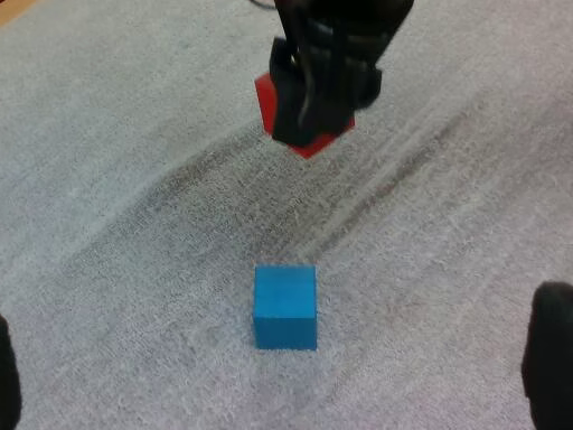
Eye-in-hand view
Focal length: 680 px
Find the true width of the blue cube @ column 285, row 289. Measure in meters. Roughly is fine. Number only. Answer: 0.04
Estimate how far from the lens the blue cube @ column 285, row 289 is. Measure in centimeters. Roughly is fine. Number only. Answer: 43
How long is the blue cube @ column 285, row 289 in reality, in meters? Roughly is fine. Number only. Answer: 0.05
